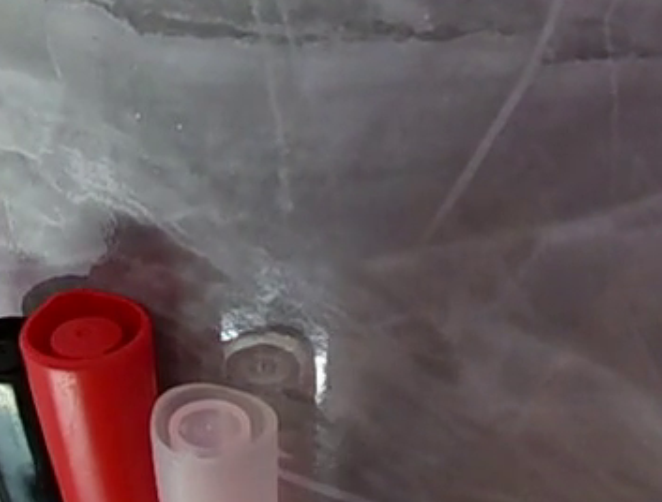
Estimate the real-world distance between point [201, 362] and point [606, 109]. Approximately 57 mm.
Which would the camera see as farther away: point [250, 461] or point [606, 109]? Point [250, 461].
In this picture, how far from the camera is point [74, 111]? Approximately 90 mm.
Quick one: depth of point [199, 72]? Approximately 81 mm.
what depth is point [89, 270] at Approximately 99 mm.
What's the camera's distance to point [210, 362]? Approximately 97 mm.
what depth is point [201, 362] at Approximately 98 mm.
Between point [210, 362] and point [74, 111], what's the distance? Approximately 35 mm.
